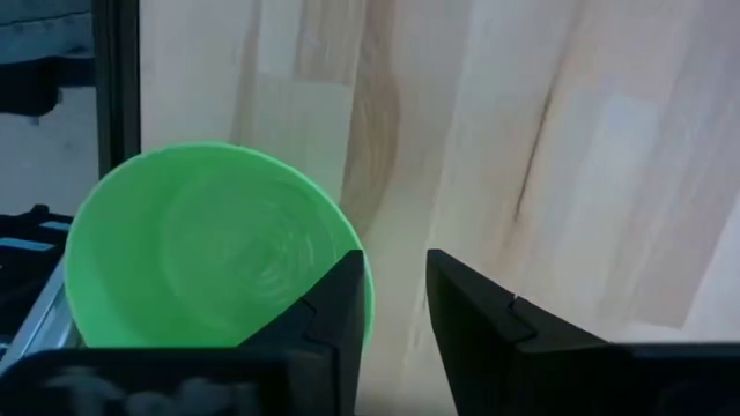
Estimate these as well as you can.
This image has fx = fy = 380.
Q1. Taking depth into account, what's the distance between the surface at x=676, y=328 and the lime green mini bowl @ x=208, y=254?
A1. 0.23 metres

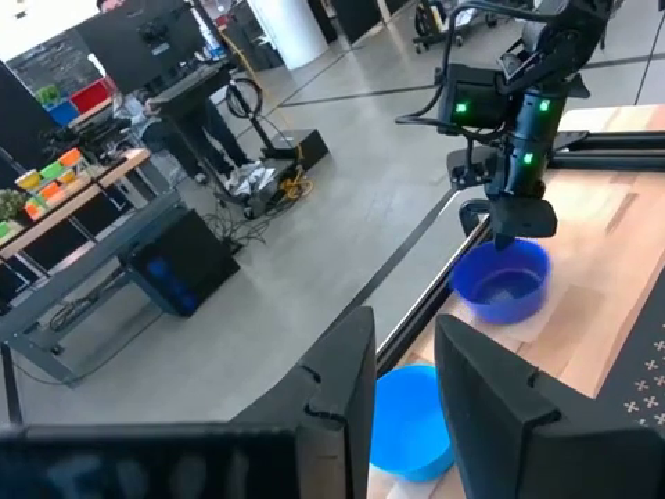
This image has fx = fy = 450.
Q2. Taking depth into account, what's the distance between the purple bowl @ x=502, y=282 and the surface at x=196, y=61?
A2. 2.97 metres

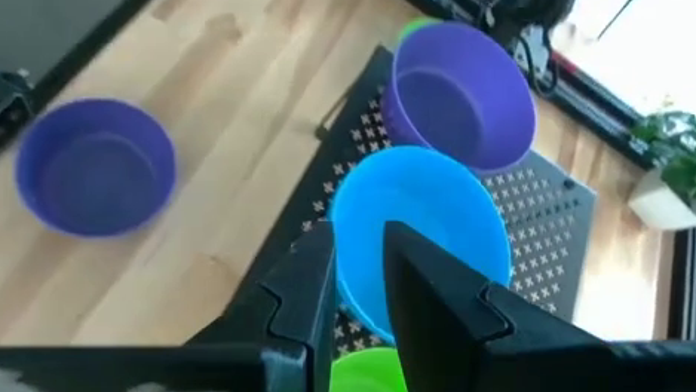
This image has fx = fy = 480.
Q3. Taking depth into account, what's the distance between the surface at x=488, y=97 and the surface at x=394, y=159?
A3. 0.13 metres

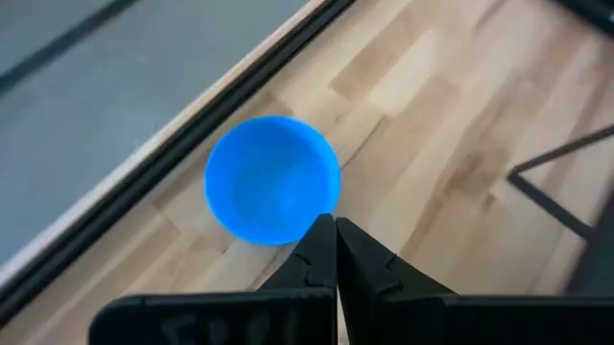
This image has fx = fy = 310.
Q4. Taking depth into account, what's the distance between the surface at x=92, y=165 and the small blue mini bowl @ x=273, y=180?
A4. 1.12 metres

